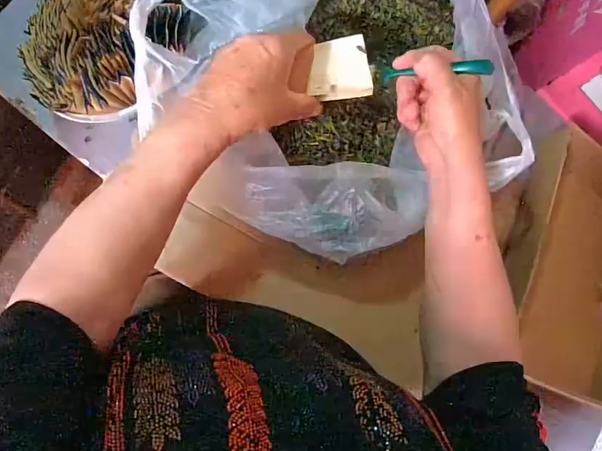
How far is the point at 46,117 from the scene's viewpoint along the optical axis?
0.42m

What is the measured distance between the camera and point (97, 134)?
1.421 ft

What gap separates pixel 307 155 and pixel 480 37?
20.7 cm

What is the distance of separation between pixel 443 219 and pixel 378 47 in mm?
211

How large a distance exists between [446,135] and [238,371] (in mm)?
239

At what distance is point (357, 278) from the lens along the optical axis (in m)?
0.46

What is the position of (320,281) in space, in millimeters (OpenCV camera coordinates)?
(21, 59, 463)

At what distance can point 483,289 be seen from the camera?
339mm

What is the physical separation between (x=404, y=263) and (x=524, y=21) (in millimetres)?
616

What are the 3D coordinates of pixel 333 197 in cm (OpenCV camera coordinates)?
(2.7, -2.3, 37.1)

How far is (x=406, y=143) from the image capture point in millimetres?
415

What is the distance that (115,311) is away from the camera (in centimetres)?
27.5

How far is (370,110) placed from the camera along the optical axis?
0.42m

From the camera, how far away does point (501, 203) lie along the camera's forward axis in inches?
22.65

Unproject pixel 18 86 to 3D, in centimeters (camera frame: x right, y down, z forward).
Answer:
(-32.8, -15.4, 41.7)

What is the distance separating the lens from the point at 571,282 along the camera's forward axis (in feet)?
1.72
